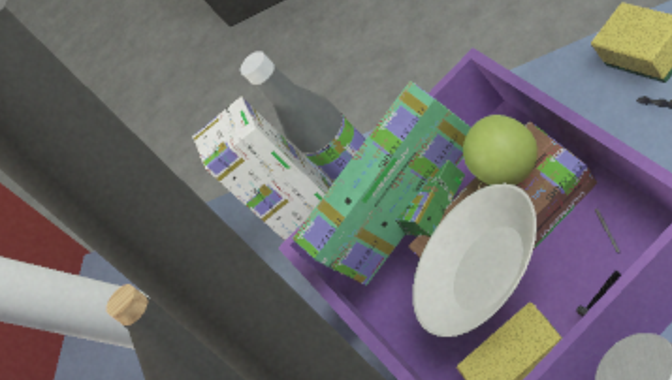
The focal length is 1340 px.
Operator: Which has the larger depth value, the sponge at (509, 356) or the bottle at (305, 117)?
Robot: bottle
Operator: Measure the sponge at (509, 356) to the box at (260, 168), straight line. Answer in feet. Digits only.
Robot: 1.2
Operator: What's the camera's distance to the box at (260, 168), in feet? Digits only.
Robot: 4.6
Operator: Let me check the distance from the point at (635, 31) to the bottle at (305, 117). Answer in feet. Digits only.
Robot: 1.2
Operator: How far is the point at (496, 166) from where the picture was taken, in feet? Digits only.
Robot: 4.1
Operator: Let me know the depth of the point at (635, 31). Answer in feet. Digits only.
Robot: 4.4
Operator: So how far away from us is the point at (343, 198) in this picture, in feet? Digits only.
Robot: 4.2
